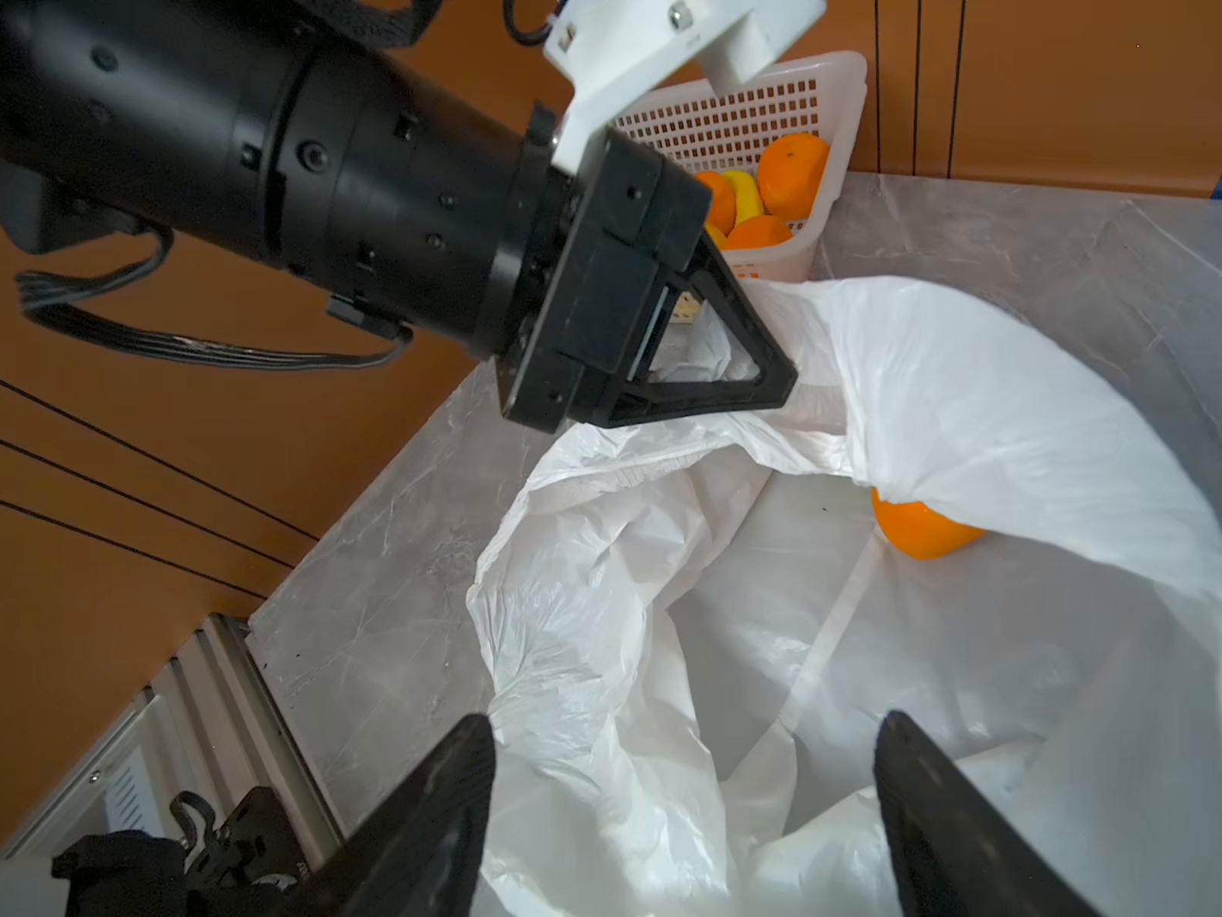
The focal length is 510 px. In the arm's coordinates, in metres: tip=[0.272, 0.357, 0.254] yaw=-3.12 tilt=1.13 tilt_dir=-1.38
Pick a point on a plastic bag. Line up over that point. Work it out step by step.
Plastic bag: at (1094, 657)
Going straight down, the gripper lands at: (827, 808)
Gap right in the image: about 0.149 m
Gap up in the image: about 0.059 m
Image right, in the arm's axes = (cos(yaw), sin(yaw)) = (cos(-3.12), sin(-3.12)) = (-1.000, -0.022)
Image up, in the arm's axes = (-sin(yaw), cos(yaw)) = (0.022, -1.000)
Move = gap right * image right + gap up * image up = 0.149 * (-1.000, -0.022) + 0.059 * (0.022, -1.000) = (-0.148, -0.062) m
Target = tip + move = (0.272, 0.357) + (-0.148, -0.062) = (0.124, 0.295) m
Distance to move = sqrt((-0.148)^2 + (-0.062)^2) = 0.160 m
Already lined up (within 0.02 m)? 0.160 >= 0.02, so no
